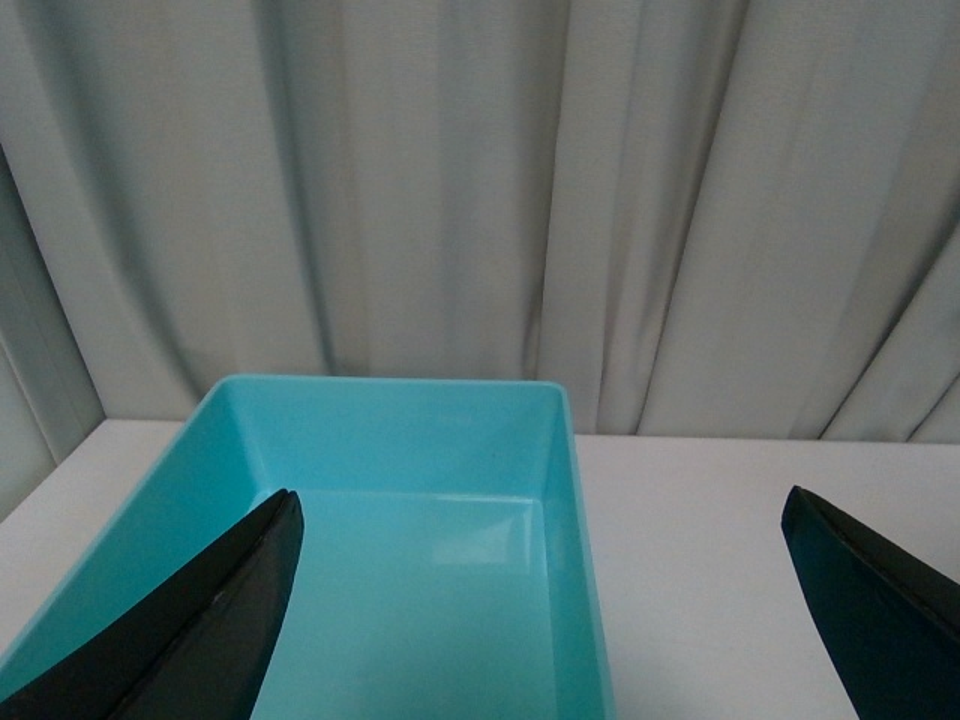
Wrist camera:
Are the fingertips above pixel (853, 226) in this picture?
No.
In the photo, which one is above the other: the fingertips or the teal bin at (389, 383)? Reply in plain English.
In the photo, the teal bin at (389, 383) is above the fingertips.
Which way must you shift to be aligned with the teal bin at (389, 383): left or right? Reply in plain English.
With respect to the fingers, the teal bin at (389, 383) is located on the left.
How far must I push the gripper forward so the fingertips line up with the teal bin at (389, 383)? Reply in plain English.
The fingertips would come level with the teal bin at (389, 383) after a forward move of 27.1 centimetres.
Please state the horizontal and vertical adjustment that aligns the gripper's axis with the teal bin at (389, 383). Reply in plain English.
To center the teal bin at (389, 383) on the tool axis, the gripper moves 7.0 centimetres to the left and 14.3 centimetres down.
